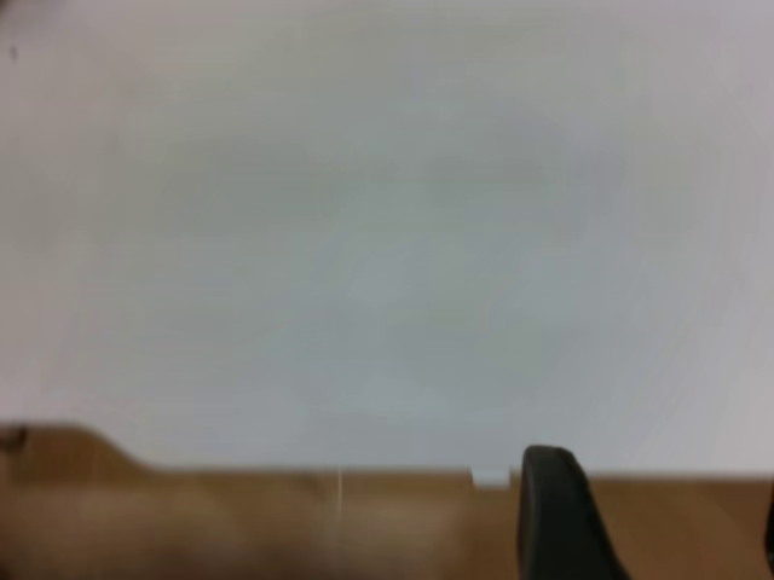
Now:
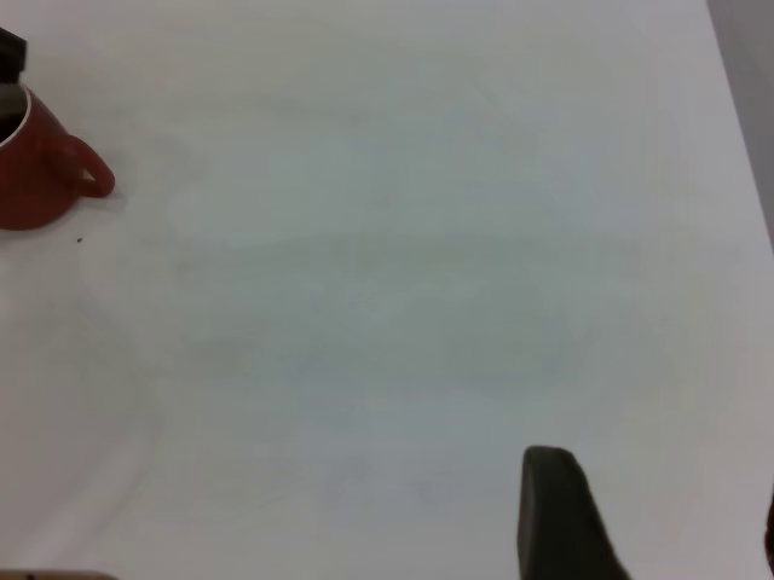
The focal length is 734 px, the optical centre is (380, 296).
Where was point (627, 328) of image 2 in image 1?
[638, 166]
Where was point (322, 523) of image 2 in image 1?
[312, 372]
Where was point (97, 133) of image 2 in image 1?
out of view
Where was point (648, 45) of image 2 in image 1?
out of view
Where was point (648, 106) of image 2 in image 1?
out of view
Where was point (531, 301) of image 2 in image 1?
[536, 136]
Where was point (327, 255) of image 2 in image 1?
[310, 80]
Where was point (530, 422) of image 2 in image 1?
[528, 269]
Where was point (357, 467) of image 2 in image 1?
[347, 316]
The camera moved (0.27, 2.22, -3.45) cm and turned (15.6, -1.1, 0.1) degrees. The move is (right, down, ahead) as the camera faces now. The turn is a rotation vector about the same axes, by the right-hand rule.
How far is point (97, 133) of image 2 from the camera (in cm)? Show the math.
Match in image 1: out of view, so can't triangulate
Estimated depth ≈ 55.2 cm
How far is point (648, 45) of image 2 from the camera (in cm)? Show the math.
Match in image 1: out of view, so can't triangulate
Estimated depth ≈ 58.7 cm
